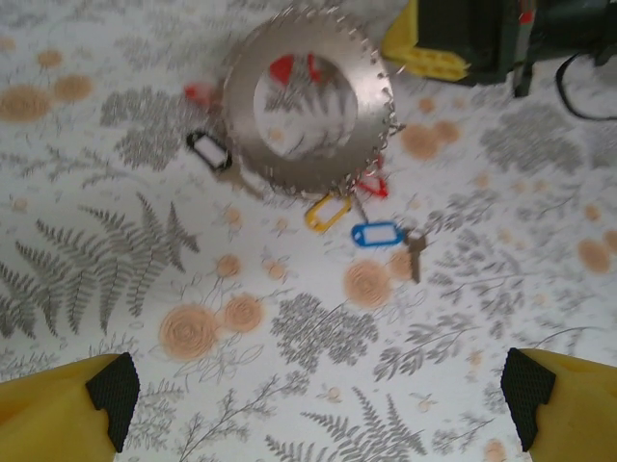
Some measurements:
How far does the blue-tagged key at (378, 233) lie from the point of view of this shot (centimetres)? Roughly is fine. about 34 cm
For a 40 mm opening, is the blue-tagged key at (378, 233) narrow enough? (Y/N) Y
